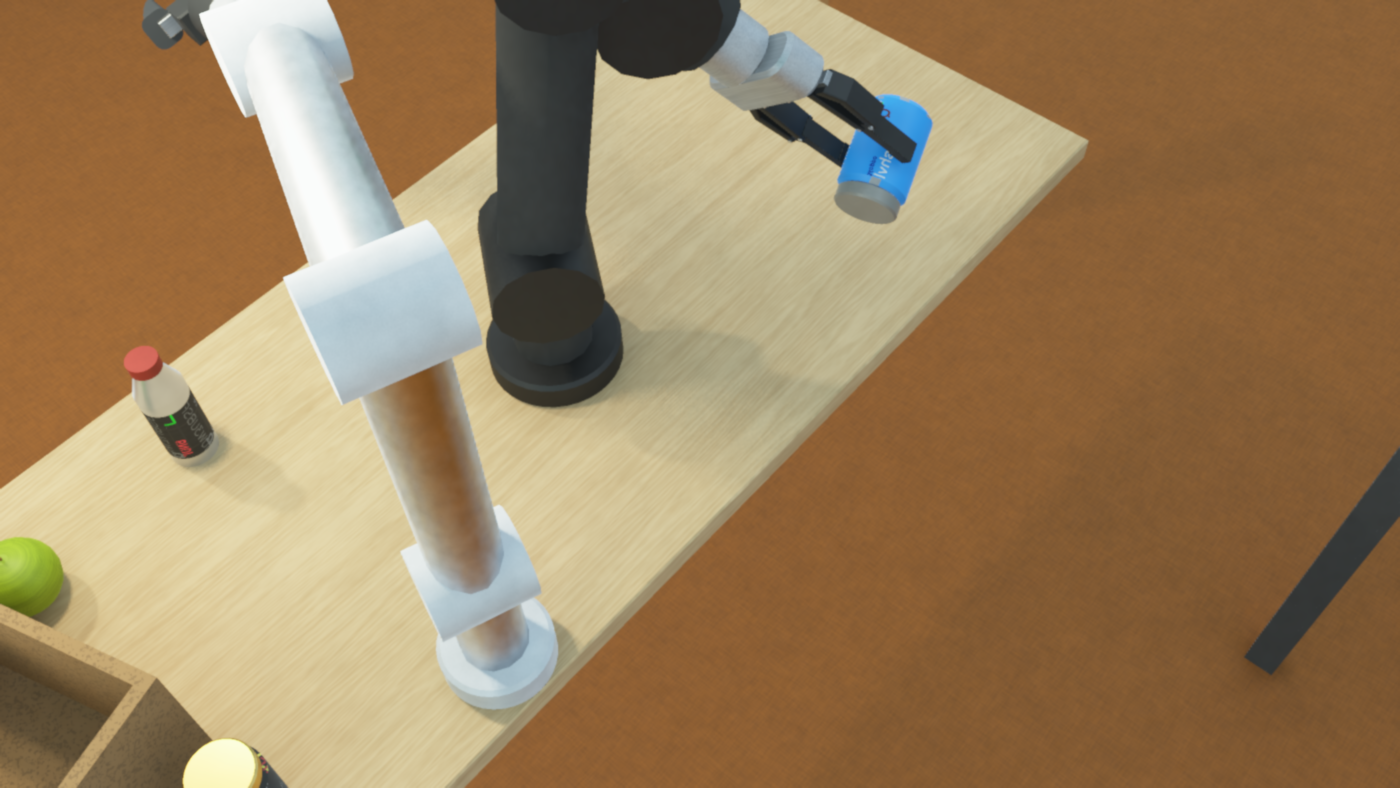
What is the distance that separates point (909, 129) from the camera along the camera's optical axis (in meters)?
1.200

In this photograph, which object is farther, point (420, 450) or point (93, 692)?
point (93, 692)

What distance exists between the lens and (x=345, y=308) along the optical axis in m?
0.701

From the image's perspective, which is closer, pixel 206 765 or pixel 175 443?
pixel 206 765

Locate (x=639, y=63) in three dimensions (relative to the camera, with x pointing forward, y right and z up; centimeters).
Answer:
(105.9, -4.9, 26.6)

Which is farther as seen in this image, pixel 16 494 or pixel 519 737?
pixel 519 737

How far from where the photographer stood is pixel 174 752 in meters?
1.033

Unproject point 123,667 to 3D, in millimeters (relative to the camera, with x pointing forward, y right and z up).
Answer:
(982, -429, -204)

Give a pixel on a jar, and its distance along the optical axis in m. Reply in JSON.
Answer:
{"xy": [878, 170], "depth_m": 1.189}

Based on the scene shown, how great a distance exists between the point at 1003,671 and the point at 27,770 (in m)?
1.460

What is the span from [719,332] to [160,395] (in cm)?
54.2

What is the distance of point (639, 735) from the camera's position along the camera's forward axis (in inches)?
81.36

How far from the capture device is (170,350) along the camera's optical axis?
253.5 centimetres

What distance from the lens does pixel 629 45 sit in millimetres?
1043

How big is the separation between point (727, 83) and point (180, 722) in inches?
26.74

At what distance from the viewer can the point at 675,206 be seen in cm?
147.3

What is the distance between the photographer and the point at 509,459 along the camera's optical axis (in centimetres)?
128.3

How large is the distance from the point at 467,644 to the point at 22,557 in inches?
16.41
